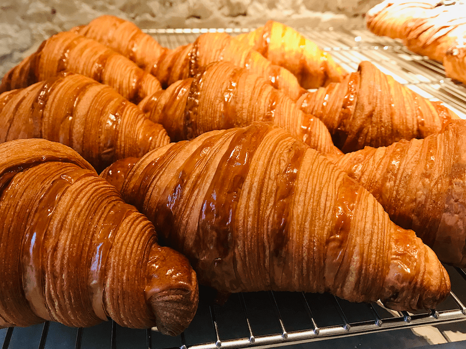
gripper opening for the golden brown croissant near (279, 220) ... 6.9 cm
the golden brown croissant near (279, 220) camera depth ... 22.3 cm
the golden brown croissant near (279, 220) maximum length ... 16.0 cm
